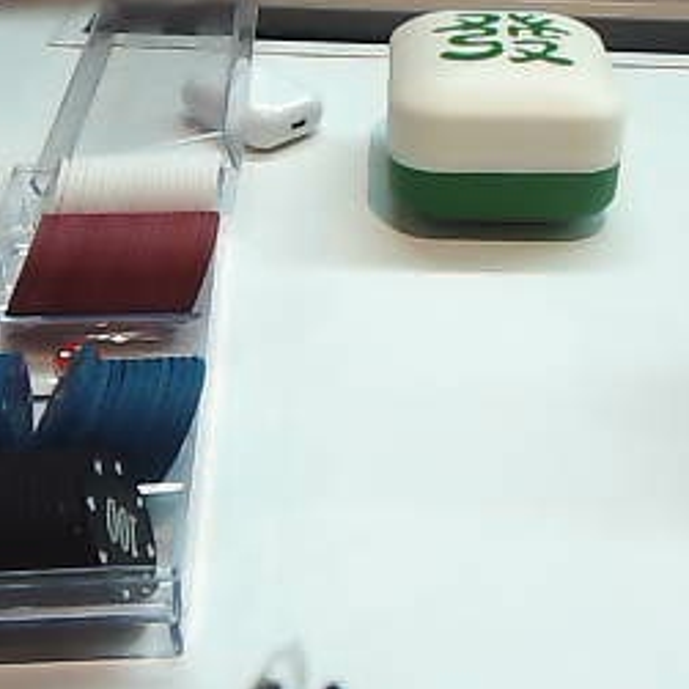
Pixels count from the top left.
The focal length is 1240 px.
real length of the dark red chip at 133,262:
5.5 cm
